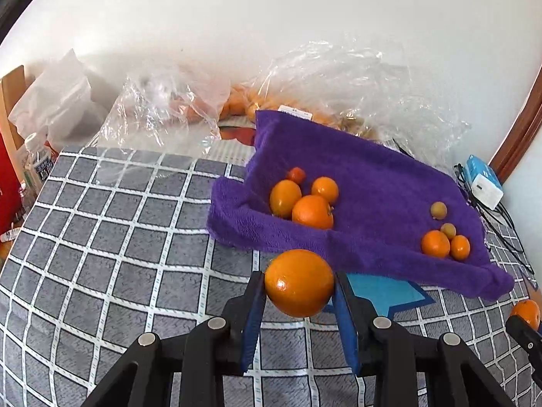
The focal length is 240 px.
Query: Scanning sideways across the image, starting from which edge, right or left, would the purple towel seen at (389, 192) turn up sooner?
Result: right
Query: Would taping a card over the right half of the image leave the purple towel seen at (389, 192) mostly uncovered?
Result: no
